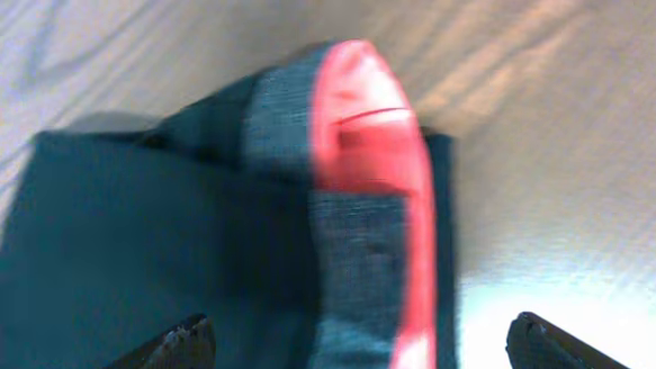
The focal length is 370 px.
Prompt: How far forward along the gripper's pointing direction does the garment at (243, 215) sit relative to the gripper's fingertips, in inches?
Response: 3.2

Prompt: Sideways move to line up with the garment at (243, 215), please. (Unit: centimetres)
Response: 5.5 left

